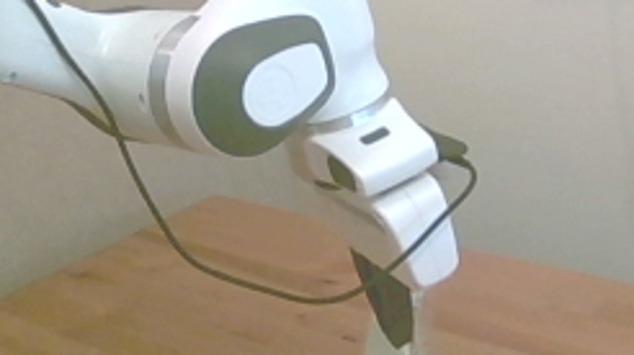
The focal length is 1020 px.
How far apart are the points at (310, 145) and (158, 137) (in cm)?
10.6
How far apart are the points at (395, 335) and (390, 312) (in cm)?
2.5
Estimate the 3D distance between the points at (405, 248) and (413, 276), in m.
0.023
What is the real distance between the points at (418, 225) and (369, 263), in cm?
11.2
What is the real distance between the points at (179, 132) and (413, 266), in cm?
18.3
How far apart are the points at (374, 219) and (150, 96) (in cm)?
18.6
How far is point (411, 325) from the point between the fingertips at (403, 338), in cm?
1.8
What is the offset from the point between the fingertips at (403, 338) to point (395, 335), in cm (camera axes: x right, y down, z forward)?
-0.7, -0.6, -1.6
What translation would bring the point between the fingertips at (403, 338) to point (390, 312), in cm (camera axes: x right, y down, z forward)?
-1.1, -2.7, -2.8
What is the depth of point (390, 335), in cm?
81.3
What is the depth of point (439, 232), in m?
0.698
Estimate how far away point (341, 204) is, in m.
0.771
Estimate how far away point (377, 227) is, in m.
0.723
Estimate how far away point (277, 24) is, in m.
0.649
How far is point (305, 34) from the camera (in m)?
0.654
